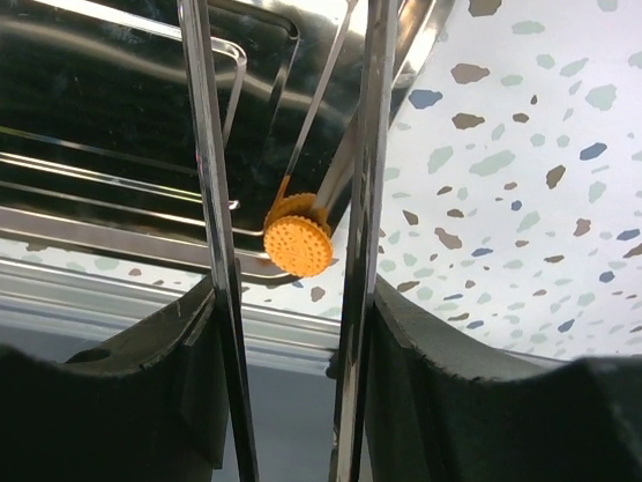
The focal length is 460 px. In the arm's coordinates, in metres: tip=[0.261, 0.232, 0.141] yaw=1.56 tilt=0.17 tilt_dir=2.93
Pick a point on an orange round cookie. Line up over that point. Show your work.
Orange round cookie: at (298, 246)
Where the gripper would land: (289, 92)
Offset right in the image: about 0.004 m
Offset up in the image: about -0.106 m
Image right, in the arm's axes = (cos(yaw), sin(yaw)) = (cos(1.56), sin(1.56)) = (0.011, 1.000)
Image up, in the arm's axes = (-sin(yaw), cos(yaw)) = (-1.000, 0.011)
Move = offset right * image right + offset up * image up = 0.004 * (0.011, 1.000) + (-0.106) * (-1.000, 0.011) = (0.106, 0.003) m
Goal = tip + move = (0.261, 0.232) + (0.106, 0.003) = (0.367, 0.235) m
Length of the move = sqrt(0.106^2 + 0.003^2) = 0.106 m
Lined up already (within 0.02 m)? 0.106 >= 0.02, so no
